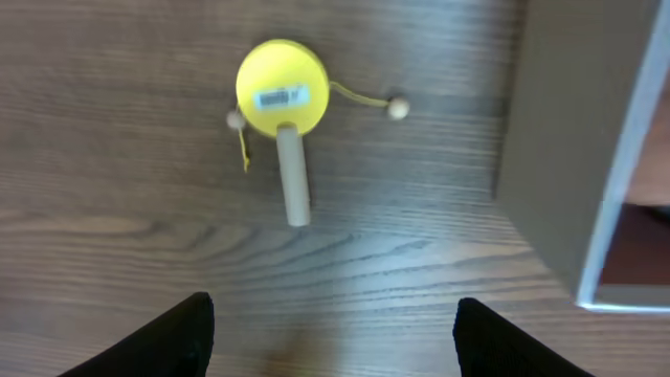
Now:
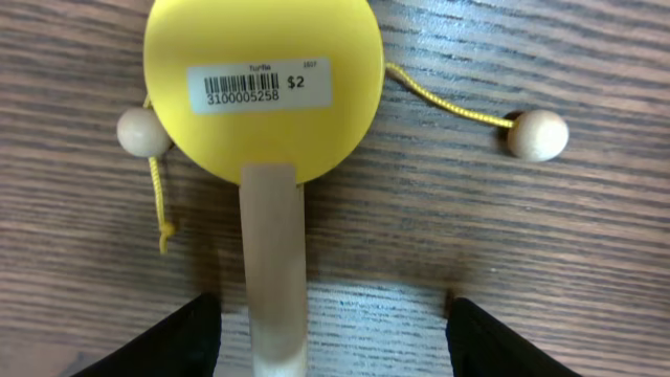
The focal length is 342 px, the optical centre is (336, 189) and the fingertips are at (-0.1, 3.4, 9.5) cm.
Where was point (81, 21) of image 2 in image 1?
[209, 75]
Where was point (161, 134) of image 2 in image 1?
[243, 119]
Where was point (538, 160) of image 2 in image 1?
[399, 119]
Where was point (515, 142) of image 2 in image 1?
[389, 112]
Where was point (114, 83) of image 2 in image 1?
[222, 99]
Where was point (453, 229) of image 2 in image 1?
[370, 154]
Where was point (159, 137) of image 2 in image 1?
[242, 121]
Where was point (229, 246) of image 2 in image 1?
[273, 168]
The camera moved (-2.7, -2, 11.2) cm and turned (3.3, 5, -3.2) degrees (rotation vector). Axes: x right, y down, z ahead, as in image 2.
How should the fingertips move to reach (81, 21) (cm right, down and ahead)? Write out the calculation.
Same point in image 1: (209, 75)
Lens distortion: small
Without the rotation = (209, 75) rotated by (-3.3, -5, 3.2) degrees = (183, 85)
Parallax in x = 183 - 81 = 102 px
Pixels from centre = 183 - 336 = -153 px
Depth = (focal length * move right - pixels from centre * move ahead) / parallax = (342 * (-2.7) - (-153) * 11.2) / 102 = (-923.4 - (-1713.6)) / 102 = 790.2 / 102 = 7.7 cm
Right of the camera ≈ -5.9 cm
Down from the camera ≈ -3.9 cm
Offset = (right, down, depth) - fingertips = (-5.9, -3.9, 7.7) - (-0.1, 3.4, 9.5) = (-5.8, -7.3, -1.8) cm
Is that point where the fingertips would close? no
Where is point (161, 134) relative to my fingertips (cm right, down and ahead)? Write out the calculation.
Same point in image 1: (243, 119)
Lens distortion: small
Without the rotation = (243, 119) rotated by (-3.3, -5, 3.2) degrees = (215, 132)
Parallax in x = 215 - 161 = 54 px
Pixels from centre = 215 - 336 = -121 px
Depth = (focal length * move right - pixels from centre * move ahead) / parallax = (342 * (-2.7) - (-121) * 11.2) / 54 = (-923.4 - (-1355.2)) / 54 = 431.8 / 54 = 8.0 cm
Right of the camera = (x - centre x) * depth / focal length = (161 - 336) * 8.0 / 342 = -4.1 cm
Down from the camera = (y - centre y) * depth / focal length = (134 - 189) * 8.0 / 342 = -1.3 cm
Offset = (right, down, depth) - fingertips = (-4.1, -1.3, 8.0) - (-0.1, 3.4, 9.5) = (-4.0, -4.7, -1.5) cm
Is that point where the fingertips would close? no
